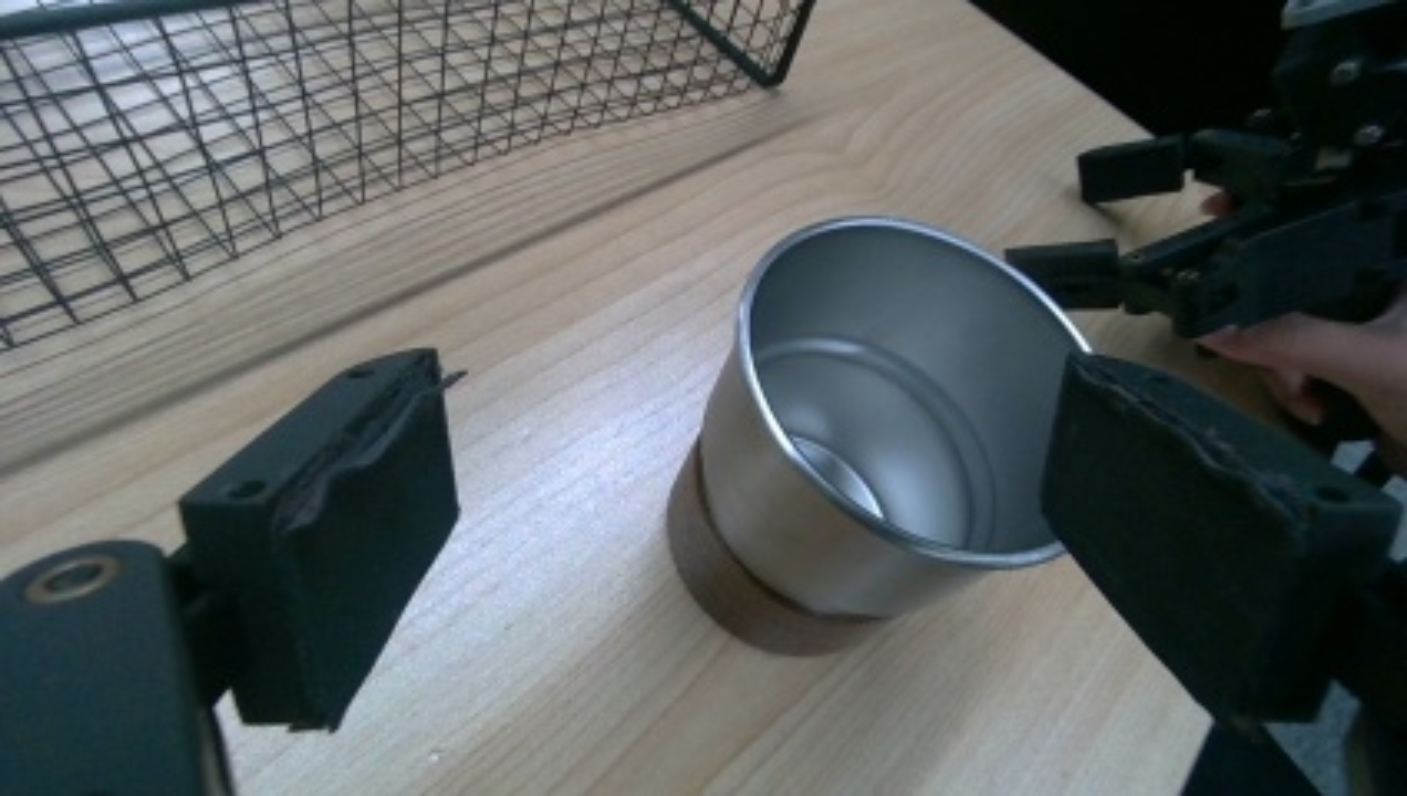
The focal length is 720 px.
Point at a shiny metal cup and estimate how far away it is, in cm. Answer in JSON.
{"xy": [877, 432], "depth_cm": 19.8}
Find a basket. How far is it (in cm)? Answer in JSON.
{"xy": [214, 121], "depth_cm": 20.9}
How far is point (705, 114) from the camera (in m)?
0.298
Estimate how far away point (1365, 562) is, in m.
0.062
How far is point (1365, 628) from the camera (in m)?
0.062
